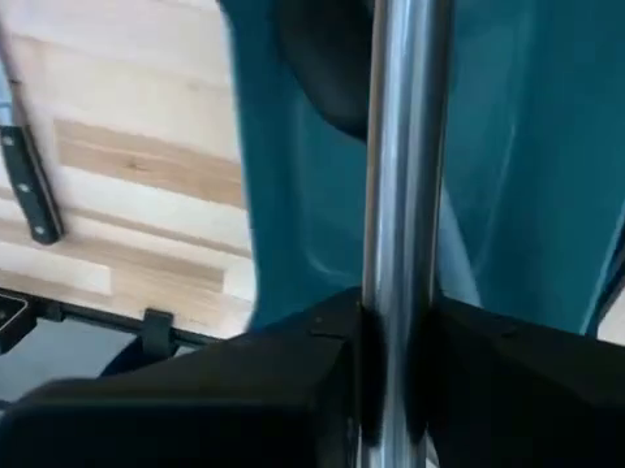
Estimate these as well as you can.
Taking depth into account, what's the distance between the spot at pixel column 132, row 43 and the spot at pixel column 400, row 160? No need to be exact. about 282 millimetres
Which is the more faraway one, the spot at pixel column 570, row 297 or the spot at pixel column 150, row 272? the spot at pixel column 150, row 272
hey which is further back, the spot at pixel column 583, row 122 or the spot at pixel column 7, row 61 the spot at pixel column 7, row 61
